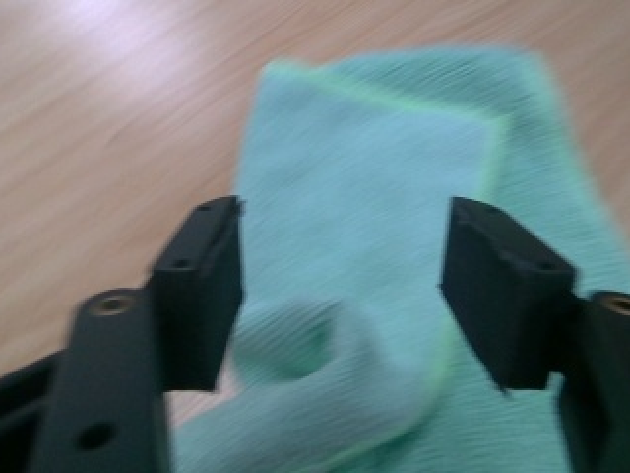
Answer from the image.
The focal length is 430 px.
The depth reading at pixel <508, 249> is 8.1 cm.
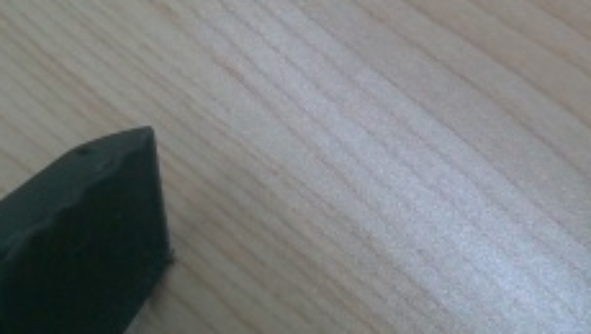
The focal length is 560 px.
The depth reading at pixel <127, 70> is 11.8 cm.
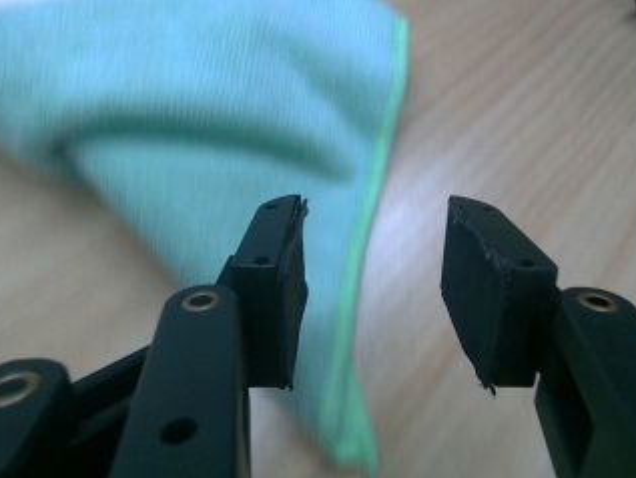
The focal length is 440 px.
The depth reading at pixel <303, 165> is 18.0 cm.
